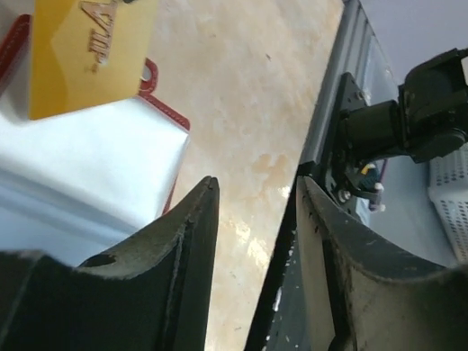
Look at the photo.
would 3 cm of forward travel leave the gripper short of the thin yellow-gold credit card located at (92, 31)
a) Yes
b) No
a) Yes
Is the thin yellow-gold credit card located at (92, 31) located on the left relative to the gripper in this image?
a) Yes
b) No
a) Yes
